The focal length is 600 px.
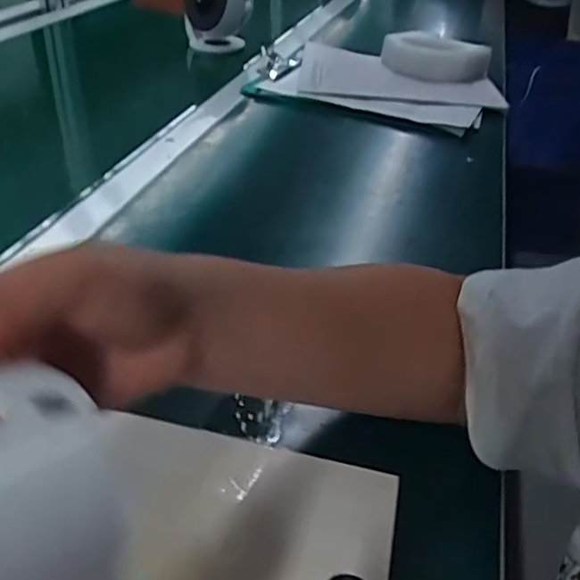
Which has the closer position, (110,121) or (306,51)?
(306,51)

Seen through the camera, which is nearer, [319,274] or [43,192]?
[319,274]

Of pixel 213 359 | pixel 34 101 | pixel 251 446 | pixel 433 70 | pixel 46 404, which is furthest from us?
pixel 34 101

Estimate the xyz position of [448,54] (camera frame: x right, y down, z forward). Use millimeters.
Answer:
(242, -359, 924)

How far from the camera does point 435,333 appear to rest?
0.318 m

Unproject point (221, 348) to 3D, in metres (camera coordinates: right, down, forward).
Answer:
(-0.029, 0.025, 0.261)

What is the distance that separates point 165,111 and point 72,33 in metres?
0.300

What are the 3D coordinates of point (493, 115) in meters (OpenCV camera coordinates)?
(0.277, -0.237, 0.822)

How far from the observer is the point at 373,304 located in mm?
319

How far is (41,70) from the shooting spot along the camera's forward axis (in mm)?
1247

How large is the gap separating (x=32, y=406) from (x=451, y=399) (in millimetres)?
235

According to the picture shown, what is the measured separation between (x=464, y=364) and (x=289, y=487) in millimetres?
116

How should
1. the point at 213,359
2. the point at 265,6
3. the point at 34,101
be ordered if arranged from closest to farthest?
1. the point at 213,359
2. the point at 34,101
3. the point at 265,6

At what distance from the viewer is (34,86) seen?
127.5 centimetres

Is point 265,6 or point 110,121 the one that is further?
point 265,6

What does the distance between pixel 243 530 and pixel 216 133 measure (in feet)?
1.702

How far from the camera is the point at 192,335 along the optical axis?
24.7 centimetres

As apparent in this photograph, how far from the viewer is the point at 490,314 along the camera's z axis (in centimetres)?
30.6

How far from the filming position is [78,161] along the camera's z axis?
4.457 ft

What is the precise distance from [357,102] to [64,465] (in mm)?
737

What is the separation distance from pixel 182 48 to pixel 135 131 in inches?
9.69

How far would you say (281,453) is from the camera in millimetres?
347

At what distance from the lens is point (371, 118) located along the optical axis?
2.621 ft
